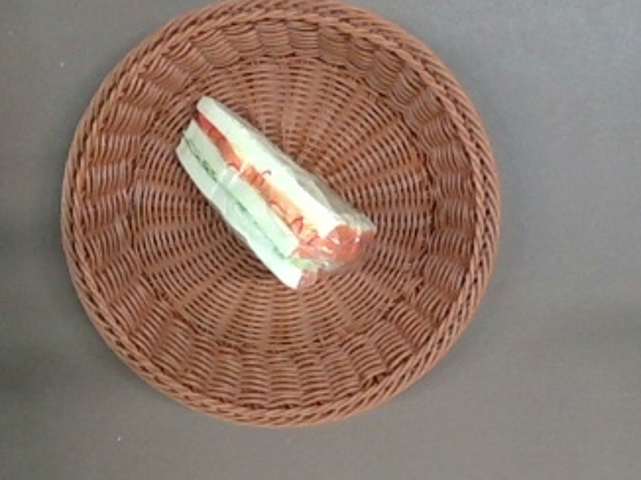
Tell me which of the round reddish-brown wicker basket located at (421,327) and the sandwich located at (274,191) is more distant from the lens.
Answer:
The round reddish-brown wicker basket.
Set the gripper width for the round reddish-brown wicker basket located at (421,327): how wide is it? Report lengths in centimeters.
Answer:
~29.3 cm.
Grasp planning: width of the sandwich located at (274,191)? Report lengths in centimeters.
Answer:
~5.7 cm.
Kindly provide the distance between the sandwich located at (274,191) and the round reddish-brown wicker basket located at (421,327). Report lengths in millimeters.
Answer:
~159 mm.
